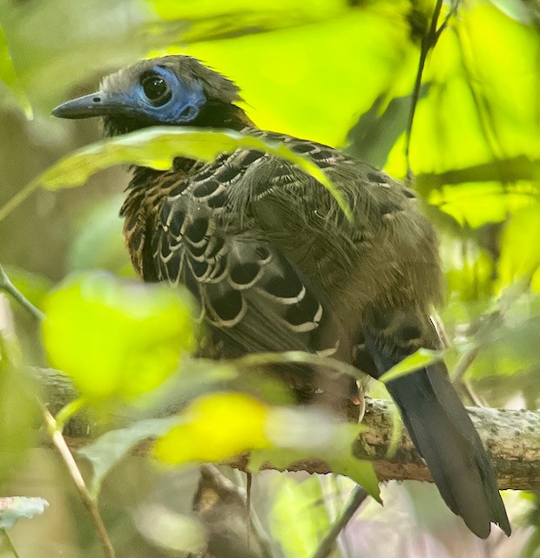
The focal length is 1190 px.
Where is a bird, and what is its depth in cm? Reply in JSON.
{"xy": [296, 257], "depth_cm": 38.6}
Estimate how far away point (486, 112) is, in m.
0.323
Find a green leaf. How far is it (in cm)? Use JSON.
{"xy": [167, 150], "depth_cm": 25.9}
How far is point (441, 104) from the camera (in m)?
0.343
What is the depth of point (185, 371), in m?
0.263
